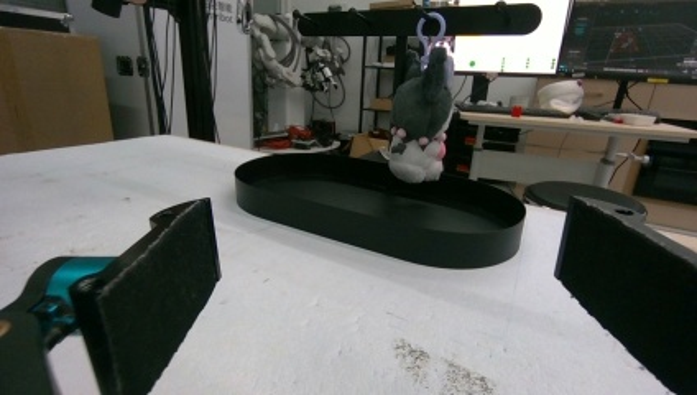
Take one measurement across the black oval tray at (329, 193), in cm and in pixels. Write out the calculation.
Real span: about 25.3 cm
Edges: (235, 182), (520, 235)
Apparent span = sqrt((520 - 235)^2 + (235 - 182)^2) = 290 px
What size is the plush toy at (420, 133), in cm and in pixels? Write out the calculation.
Real span: about 10.6 cm
Edges: (418, 182), (424, 70)
Apparent span = sqrt((424 - 418)^2 + (182 - 70)^2) = 112 px
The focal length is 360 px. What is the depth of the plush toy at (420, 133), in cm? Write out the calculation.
Distance from the camera = focal length * real span / apparent span = 360 * 10.6 / 112 = 34.1 cm
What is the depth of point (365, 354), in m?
0.18
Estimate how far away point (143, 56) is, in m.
2.01
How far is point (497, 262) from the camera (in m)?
0.27
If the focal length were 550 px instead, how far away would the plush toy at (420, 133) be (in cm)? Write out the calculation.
Distance from the camera = focal length * real span / apparent span = 550 * 10.6 / 112 = 52.1 cm
